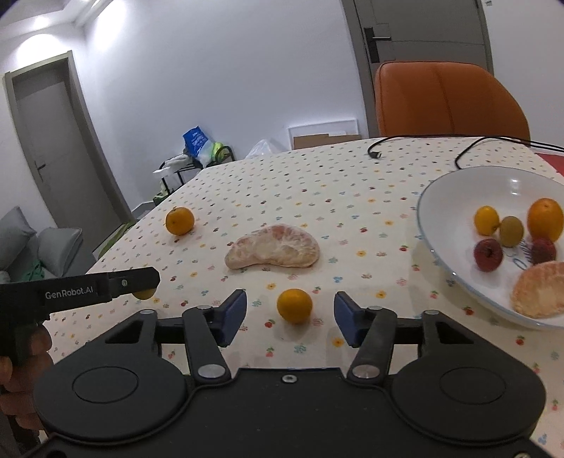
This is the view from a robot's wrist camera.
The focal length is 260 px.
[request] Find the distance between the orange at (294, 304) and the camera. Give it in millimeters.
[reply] 170 millimeters.
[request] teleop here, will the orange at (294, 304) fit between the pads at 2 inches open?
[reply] Yes.
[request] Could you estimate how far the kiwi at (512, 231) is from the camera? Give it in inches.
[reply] 6.2 inches.
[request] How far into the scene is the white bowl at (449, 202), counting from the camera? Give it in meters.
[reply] 0.209 meters.
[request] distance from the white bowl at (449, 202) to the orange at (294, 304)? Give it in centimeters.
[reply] 16.6 centimeters.
